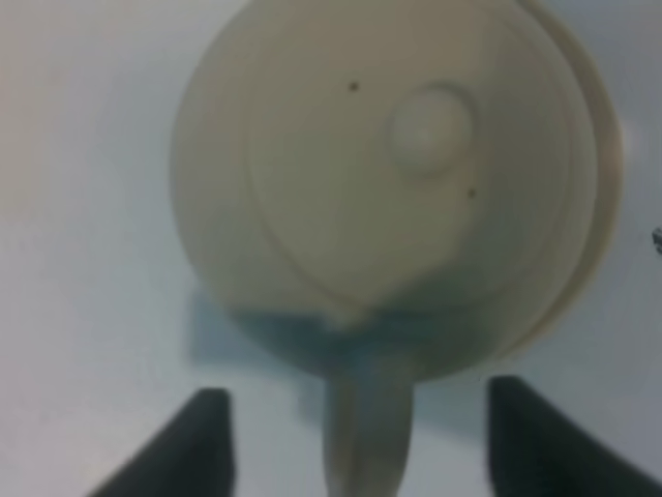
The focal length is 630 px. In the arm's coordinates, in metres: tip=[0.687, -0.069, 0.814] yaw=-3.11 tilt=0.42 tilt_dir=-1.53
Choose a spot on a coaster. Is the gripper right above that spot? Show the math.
Coaster: at (610, 155)
Going straight down, the gripper lands at: (337, 367)
Gap right in the image ~ 0.073 m
Gap up in the image ~ 0.057 m
Image right, in the arm's axes = (cos(yaw), sin(yaw)) = (cos(-3.11), sin(-3.11)) = (-1.000, -0.032)
Image up, in the arm's axes = (-sin(yaw), cos(yaw)) = (0.032, -1.000)
Move = gap right * image right + gap up * image up = 0.073 * (-1.000, -0.032) + 0.057 * (0.032, -1.000) = (-0.071, -0.059) m
Target = tip + move = (0.687, -0.069) + (-0.071, -0.059) = (0.616, -0.128) m
Distance to move = sqrt((-0.071)**2 + (-0.059)**2) = 0.092 m
Lined up (within 0.02 m)? 0.092 >= 0.02, so no
